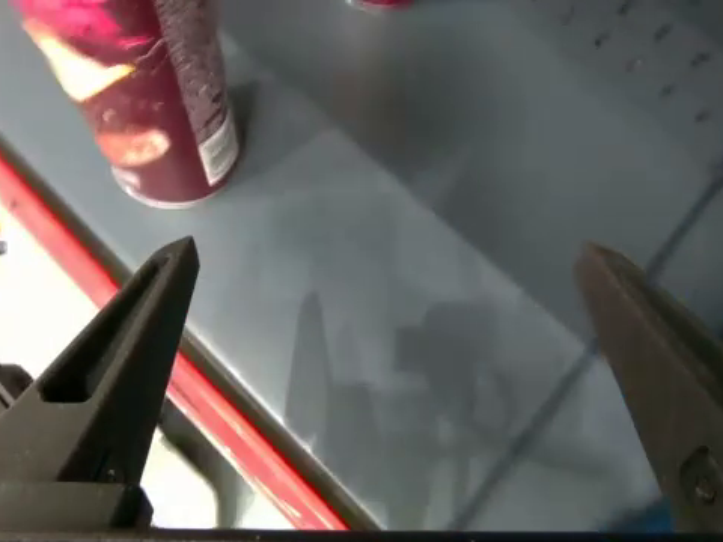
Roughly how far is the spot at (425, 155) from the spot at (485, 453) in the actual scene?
about 16.4cm
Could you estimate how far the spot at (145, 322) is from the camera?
about 9.1cm
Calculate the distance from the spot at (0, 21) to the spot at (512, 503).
about 38.5cm
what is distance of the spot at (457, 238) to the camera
about 27.1cm
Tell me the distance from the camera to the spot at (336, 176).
about 27.2cm
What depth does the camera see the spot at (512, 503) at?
about 22.7cm
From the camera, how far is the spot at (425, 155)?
about 28.5cm
